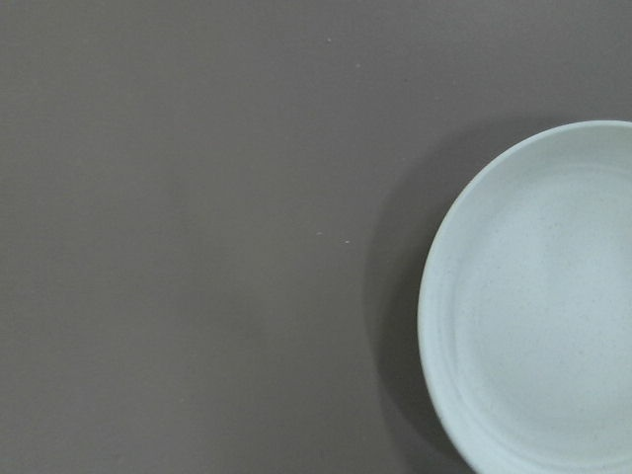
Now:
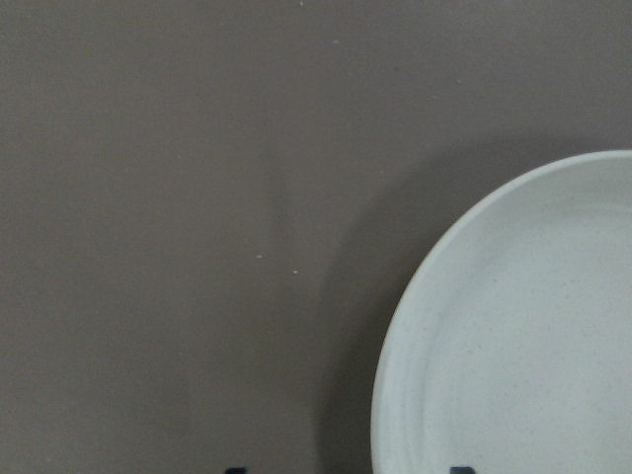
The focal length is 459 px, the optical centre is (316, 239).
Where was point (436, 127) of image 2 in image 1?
[440, 120]
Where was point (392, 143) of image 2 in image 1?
[408, 136]
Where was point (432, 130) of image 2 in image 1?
[437, 123]
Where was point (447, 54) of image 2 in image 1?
[442, 64]
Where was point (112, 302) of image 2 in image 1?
[216, 279]
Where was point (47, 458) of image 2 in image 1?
[183, 398]
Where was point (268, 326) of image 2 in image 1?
[332, 284]
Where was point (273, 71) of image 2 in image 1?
[313, 93]
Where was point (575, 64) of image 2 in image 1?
[540, 59]
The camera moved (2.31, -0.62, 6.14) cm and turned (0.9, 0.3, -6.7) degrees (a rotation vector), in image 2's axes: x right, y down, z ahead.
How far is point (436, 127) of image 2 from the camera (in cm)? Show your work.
Match in image 1: (440, 120)
Lens distortion: small
With the camera's turn undone = (440, 120) rotated by (-0.9, -0.3, 6.7) degrees = (450, 143)
Parallax in y = 143 - 127 = 16 px
Pixels from centre = 143 - 239 = -96 px
Depth = (focal length * move down - pixels from centre * move ahead) / parallax = (459 * (-0.62) - (-96) * 6.14) / 16 = (-284.58 - (-589.44)) / 16 = 304.86 / 16 = 19.1 cm
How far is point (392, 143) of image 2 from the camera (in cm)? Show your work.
Match in image 1: (408, 136)
Lens distortion: small
With the camera's turn undone = (408, 136) rotated by (-0.9, -0.3, 6.7) degrees = (416, 155)
Parallax in x = 416 - 392 = 24 px
Pixels from centre = 416 - 316 = 100 px
Depth = (focal length * move right - pixels from centre * move ahead) / parallax = (459 * 2.31 - 100 * 6.14) / 24 = (1060.29 - 614) / 24 = 446.29 / 24 = 18.6 cm
